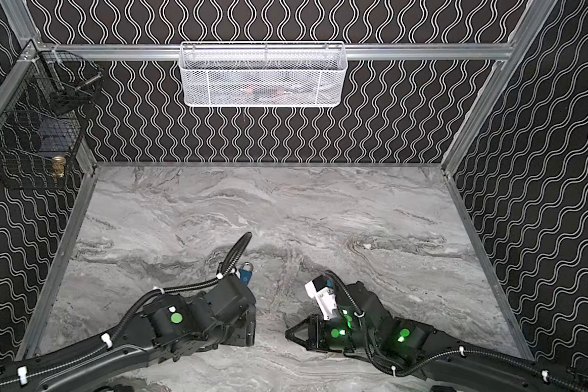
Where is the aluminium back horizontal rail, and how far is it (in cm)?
(498, 50), 93.6 cm
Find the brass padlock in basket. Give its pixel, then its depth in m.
(58, 161), 0.823 m
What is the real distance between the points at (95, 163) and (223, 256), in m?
0.565
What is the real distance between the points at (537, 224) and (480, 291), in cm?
20.8
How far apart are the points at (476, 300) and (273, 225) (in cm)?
54.7
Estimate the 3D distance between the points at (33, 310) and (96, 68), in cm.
64.6
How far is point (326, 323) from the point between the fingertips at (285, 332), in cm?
10.7
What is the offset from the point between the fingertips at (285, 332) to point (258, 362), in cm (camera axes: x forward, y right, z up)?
5.9, -5.5, -8.9
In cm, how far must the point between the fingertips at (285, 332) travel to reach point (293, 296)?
15.9
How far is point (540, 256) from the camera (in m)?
0.857
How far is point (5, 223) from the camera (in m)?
0.848
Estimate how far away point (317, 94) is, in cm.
90.7
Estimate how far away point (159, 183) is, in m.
1.175
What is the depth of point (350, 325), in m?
0.662
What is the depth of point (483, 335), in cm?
88.4
